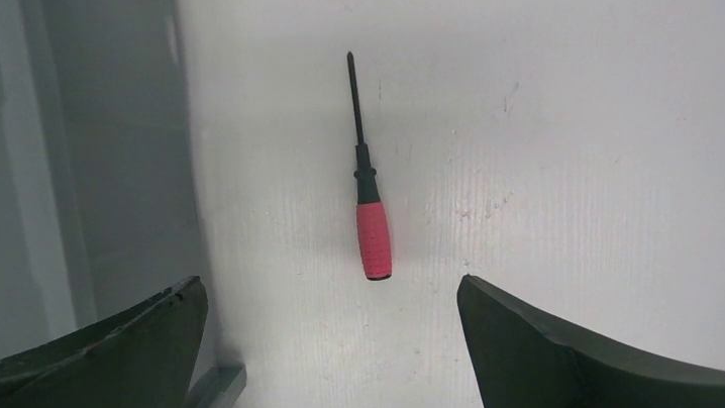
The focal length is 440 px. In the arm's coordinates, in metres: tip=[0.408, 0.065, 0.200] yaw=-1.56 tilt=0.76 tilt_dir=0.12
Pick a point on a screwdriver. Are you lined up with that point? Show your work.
Screwdriver: pixel (373, 232)
Spot straight below the gripper: (360, 225)
Error right in the image ≈ 0.009 m
Error up in the image ≈ -0.005 m
Image right, in the arm's axes = (cos(yaw), sin(yaw)) = (cos(-1.56), sin(-1.56)) = (0.011, -1.000)
Image up, in the arm's axes = (-sin(yaw), cos(yaw)) = (1.000, 0.011)
Move = error right × image right + error up × image up = 0.009 × (0.011, -1.000) + (-0.005) × (1.000, 0.011) = (-0.005, -0.009) m
New position = tip + move = (0.408, 0.065) + (-0.005, -0.009) = (0.403, 0.056) m
Distance to move = √((-0.005)² + (-0.009)²) = 0.010 m
Lined up (within 0.02 m)? 0.010 < 0.02, so yes
